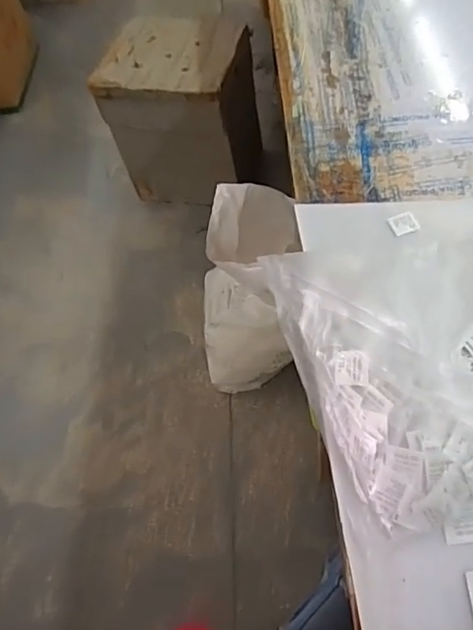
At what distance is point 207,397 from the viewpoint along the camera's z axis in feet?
4.802

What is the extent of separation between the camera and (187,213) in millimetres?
1873

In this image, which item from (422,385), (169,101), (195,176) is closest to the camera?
(422,385)

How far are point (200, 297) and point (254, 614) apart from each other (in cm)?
87.1

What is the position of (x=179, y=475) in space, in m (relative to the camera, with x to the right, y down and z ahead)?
(-0.137, 0.416, 1.370)

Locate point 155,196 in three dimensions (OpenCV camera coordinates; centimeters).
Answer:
(-28.9, -44.1, 197.9)

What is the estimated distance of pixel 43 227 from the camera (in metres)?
2.085

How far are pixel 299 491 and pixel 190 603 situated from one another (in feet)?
1.137

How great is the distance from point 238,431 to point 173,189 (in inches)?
36.44

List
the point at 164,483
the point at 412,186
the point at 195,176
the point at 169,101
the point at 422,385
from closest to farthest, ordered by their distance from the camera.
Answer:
the point at 422,385 < the point at 412,186 < the point at 164,483 < the point at 169,101 < the point at 195,176

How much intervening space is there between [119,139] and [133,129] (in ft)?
0.257

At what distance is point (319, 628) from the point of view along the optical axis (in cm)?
57.8

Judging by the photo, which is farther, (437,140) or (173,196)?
(173,196)

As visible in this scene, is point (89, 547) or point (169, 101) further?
point (169, 101)

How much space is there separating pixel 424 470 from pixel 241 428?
3.070 ft

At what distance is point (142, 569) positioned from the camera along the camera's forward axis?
1.260 meters

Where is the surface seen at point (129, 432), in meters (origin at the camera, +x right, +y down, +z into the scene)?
(-0.279, 0.320, 1.461)

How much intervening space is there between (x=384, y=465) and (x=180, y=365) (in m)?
1.034

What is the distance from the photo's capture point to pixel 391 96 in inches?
36.94

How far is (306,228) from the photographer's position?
2.568 ft

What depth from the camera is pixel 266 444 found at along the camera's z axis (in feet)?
4.523

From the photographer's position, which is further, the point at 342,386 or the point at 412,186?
the point at 412,186

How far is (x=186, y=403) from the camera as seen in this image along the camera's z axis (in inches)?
57.69
